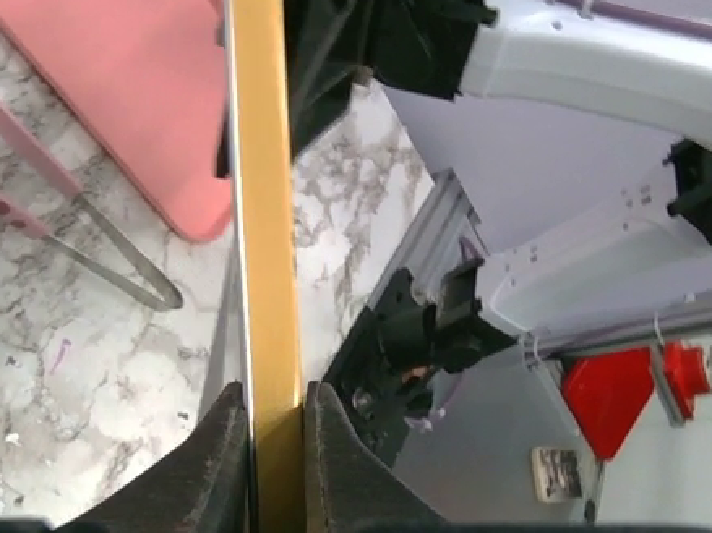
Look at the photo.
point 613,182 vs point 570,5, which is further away point 613,182
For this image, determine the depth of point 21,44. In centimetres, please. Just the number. 46.7
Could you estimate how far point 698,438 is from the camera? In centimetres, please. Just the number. 207.6
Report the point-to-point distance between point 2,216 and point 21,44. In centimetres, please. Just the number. 12.3
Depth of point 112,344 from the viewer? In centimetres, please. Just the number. 47.7
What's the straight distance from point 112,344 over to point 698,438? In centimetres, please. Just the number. 203.0
